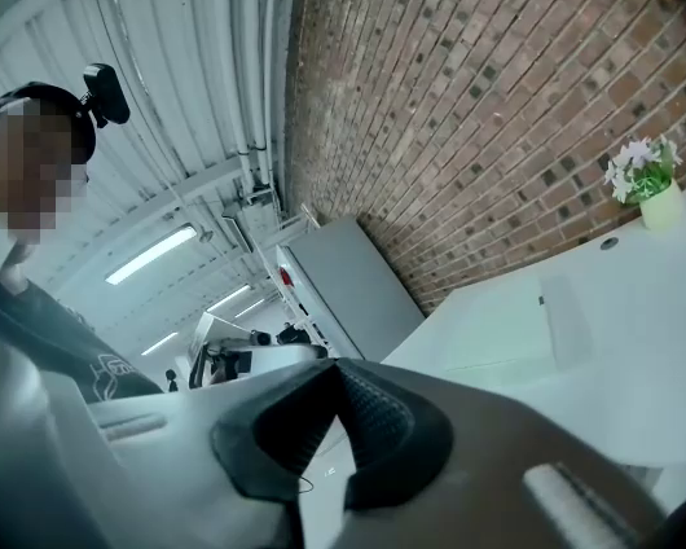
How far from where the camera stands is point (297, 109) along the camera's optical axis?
3.837 ft

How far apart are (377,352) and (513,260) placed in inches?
32.78

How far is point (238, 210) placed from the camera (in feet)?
7.374

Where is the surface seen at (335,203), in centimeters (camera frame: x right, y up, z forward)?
(-5.6, 57.6, 153.7)

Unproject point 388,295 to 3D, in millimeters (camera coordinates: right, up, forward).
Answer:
(291, -137, 1230)

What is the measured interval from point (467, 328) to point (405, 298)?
2.180ft

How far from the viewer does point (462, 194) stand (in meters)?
0.692

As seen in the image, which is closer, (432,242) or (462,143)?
(462,143)

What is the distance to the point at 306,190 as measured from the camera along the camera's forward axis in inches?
72.75

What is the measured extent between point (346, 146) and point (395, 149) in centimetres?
37.6

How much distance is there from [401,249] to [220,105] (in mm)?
1908

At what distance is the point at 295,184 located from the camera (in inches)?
76.65

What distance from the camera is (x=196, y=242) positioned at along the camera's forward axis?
2.578 m

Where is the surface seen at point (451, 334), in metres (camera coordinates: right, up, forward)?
(0.379, -0.214, 0.634)

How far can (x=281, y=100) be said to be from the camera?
48.26 inches

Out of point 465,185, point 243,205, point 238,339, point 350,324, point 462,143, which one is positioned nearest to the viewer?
point 238,339

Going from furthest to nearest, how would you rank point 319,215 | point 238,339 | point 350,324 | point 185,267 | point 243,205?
1. point 185,267
2. point 243,205
3. point 319,215
4. point 350,324
5. point 238,339

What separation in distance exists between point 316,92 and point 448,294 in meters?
1.468

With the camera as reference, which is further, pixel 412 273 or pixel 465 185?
pixel 412 273

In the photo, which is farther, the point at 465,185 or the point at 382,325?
the point at 382,325

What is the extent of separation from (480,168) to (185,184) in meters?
2.346

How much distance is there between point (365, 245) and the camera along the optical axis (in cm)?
128.9

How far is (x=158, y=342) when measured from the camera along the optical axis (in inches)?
136.57
